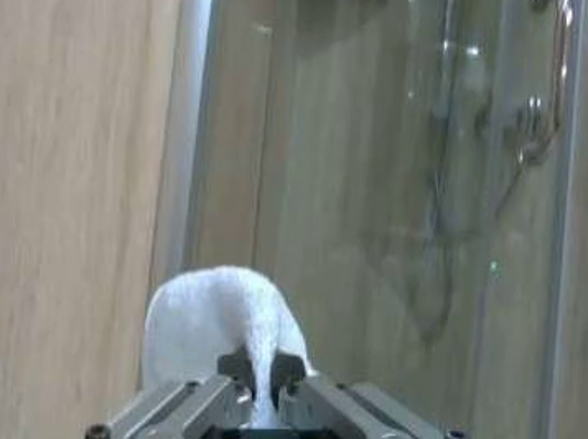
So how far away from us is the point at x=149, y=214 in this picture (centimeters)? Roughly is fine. approx. 60 cm
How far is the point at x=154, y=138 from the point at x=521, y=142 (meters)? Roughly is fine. approx. 0.40 m
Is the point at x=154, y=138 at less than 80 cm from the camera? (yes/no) yes
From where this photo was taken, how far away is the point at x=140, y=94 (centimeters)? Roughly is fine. approx. 55 cm
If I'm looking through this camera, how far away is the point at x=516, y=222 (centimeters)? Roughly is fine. approx. 61 cm
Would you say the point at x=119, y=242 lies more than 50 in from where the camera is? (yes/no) no
